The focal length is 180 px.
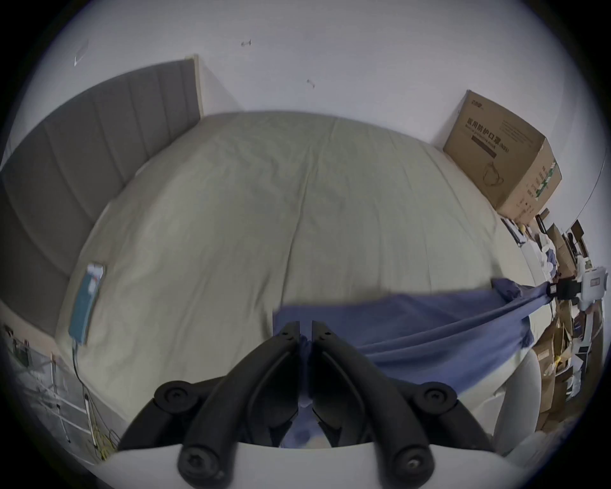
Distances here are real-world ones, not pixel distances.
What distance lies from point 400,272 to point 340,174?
270mm

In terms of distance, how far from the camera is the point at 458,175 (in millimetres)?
617

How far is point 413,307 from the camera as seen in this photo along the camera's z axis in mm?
231

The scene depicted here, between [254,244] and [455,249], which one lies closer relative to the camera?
[254,244]

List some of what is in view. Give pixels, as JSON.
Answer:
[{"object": "grey padded headboard", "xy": [75, 158]}]

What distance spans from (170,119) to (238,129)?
12.15 inches

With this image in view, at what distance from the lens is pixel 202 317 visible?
0.627 feet

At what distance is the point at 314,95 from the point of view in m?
0.714

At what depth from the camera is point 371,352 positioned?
0.188 m

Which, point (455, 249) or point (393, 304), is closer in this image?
point (393, 304)

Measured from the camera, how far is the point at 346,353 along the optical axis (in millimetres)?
69

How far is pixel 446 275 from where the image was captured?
27.6 centimetres

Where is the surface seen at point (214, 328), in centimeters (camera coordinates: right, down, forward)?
(-11.0, 10.0, 18.6)

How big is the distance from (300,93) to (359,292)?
957mm

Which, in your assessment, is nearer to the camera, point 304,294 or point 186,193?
point 304,294

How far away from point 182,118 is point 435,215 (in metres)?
1.005

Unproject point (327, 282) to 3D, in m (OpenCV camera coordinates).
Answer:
(0.030, 0.051, 0.246)

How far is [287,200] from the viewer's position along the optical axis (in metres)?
0.335
